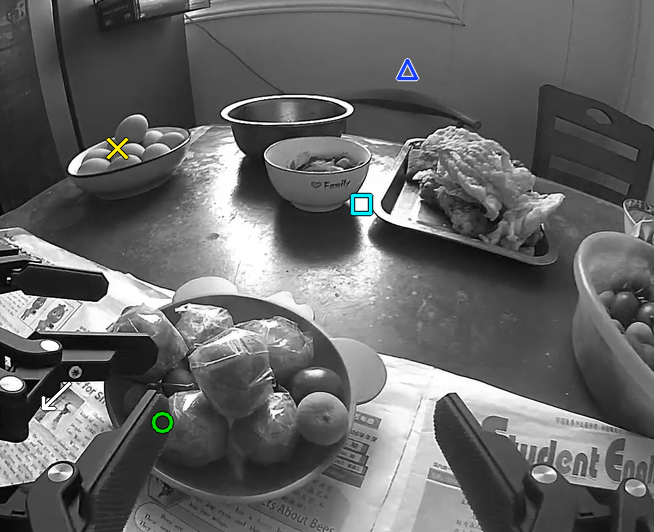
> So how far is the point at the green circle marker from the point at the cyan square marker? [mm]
348 mm
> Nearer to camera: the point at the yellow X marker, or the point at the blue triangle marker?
The point at the yellow X marker
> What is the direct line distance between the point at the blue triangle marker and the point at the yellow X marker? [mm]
907 mm
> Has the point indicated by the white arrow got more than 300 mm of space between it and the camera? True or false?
False
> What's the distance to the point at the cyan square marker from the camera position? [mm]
414 mm
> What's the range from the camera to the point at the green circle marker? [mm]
100 mm
